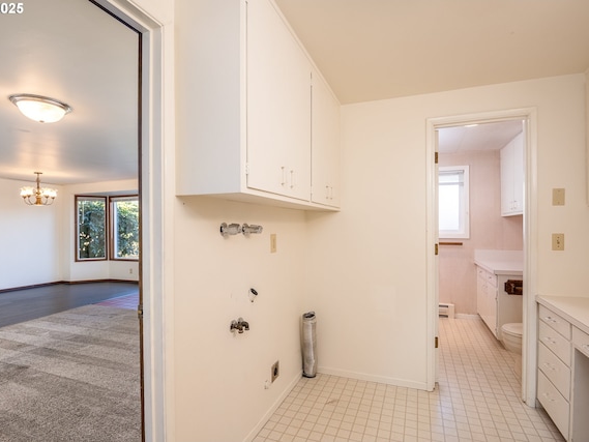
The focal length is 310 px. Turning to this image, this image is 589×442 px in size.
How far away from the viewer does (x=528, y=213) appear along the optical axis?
2.14 m

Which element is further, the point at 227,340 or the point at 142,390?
the point at 227,340

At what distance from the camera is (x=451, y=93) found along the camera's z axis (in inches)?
91.4

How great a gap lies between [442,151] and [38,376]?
5.11 meters

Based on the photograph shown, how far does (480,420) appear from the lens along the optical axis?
1.96 meters

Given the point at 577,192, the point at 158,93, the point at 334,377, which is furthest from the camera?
the point at 334,377

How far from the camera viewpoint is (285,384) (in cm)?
234

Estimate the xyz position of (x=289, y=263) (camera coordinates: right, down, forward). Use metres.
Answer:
(-0.04, 0.33, 2.44)

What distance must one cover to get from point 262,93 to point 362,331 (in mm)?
2054

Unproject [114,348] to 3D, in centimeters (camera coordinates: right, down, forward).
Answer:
(-189, 134, 335)

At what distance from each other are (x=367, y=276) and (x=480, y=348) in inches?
65.7

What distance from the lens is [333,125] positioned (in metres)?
2.45

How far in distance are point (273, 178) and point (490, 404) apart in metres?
2.22

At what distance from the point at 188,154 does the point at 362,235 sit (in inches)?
66.4

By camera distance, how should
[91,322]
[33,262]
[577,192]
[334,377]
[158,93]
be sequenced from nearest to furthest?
[158,93] → [577,192] → [334,377] → [91,322] → [33,262]

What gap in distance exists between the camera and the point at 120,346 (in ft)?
11.2

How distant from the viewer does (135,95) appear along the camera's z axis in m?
2.51

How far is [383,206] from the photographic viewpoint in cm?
251

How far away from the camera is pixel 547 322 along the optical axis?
6.44ft

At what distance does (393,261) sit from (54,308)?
536 cm

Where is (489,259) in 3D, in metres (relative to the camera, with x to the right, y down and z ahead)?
(2.67, 0.52, 4.13)

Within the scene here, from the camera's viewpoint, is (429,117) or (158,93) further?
(429,117)

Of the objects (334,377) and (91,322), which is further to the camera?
(91,322)
